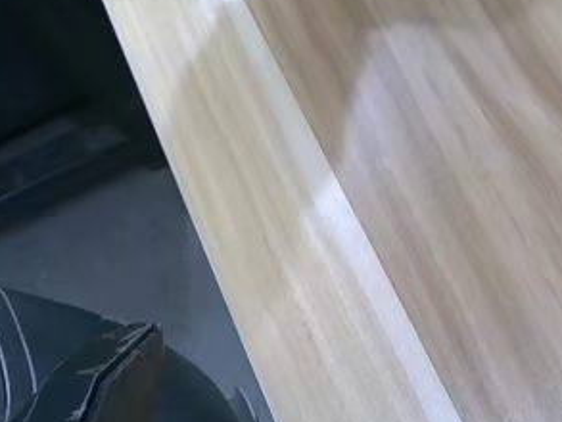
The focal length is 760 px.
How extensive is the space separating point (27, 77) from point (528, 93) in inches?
33.12

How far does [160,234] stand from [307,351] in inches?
29.59

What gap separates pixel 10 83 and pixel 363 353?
33.91 inches

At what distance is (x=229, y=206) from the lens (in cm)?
27.8

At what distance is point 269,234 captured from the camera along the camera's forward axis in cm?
26.9

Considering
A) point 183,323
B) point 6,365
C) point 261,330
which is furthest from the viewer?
point 183,323

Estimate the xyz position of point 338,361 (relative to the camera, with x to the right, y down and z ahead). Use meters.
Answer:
(0.019, 0.049, 0.243)

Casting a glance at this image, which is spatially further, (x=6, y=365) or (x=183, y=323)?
(x=183, y=323)

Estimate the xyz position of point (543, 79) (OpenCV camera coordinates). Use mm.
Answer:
(95, -47, 277)

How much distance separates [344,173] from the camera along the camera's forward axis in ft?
0.903

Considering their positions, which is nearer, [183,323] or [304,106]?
[304,106]

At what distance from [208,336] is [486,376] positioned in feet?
2.270

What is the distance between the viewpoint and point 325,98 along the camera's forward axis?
29.2cm

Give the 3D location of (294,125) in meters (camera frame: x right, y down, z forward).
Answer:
(0.006, -0.031, 0.289)

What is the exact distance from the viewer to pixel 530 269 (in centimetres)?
24.4

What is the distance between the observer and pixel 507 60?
0.284 meters

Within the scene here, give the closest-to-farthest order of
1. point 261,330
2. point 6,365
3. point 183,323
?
point 261,330, point 6,365, point 183,323

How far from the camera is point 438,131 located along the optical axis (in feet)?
0.903

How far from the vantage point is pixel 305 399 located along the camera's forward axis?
9.40 inches

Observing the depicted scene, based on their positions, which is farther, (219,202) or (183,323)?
(183,323)

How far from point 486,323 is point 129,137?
76.8cm

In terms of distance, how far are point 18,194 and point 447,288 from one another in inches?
31.74

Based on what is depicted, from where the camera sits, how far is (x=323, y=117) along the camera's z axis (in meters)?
0.288
